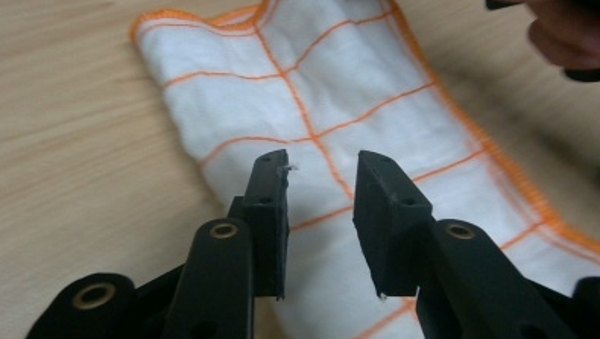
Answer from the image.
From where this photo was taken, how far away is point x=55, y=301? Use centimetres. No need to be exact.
5 centimetres

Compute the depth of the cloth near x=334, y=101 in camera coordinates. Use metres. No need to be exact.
0.18 metres

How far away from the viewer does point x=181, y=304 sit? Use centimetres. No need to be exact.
5 centimetres

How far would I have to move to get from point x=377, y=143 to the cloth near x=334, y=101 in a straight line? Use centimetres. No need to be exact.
3 centimetres

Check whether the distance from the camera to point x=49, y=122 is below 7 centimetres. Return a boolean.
false

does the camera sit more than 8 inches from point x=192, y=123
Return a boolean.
false

